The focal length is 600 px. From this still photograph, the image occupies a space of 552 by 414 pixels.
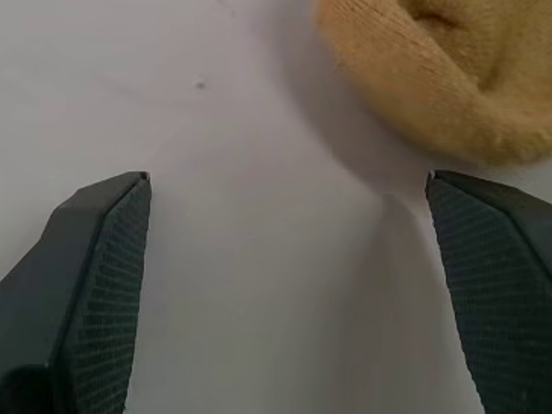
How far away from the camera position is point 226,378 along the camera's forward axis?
0.312 ft

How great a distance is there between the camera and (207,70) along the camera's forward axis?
11.7 centimetres

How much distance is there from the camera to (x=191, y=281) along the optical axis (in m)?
0.101

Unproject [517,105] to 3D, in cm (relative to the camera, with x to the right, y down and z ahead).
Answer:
(4.4, -1.9, 11.1)

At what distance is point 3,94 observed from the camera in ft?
0.353

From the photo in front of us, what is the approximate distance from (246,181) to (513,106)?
0.165ft

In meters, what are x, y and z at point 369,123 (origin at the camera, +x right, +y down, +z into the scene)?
(0.018, -0.017, 0.119)

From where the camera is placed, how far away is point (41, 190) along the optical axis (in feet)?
0.328

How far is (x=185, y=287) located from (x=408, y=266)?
0.128 ft

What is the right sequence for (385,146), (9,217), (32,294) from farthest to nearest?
(385,146) → (9,217) → (32,294)

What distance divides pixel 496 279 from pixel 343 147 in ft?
0.145

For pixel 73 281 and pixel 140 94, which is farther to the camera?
pixel 140 94

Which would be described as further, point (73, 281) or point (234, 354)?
point (234, 354)

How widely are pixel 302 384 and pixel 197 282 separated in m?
0.023

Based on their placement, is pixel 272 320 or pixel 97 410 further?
pixel 272 320

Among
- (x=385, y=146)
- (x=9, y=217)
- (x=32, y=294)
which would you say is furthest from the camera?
(x=385, y=146)

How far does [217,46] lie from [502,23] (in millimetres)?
57

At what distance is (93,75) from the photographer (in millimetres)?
113

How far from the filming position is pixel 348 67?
119 mm

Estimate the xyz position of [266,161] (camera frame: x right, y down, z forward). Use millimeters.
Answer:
(-2, -9, 113)

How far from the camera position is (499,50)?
0.388 ft

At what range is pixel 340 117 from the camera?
4.65 inches

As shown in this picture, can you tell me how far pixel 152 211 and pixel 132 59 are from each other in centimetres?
3.3
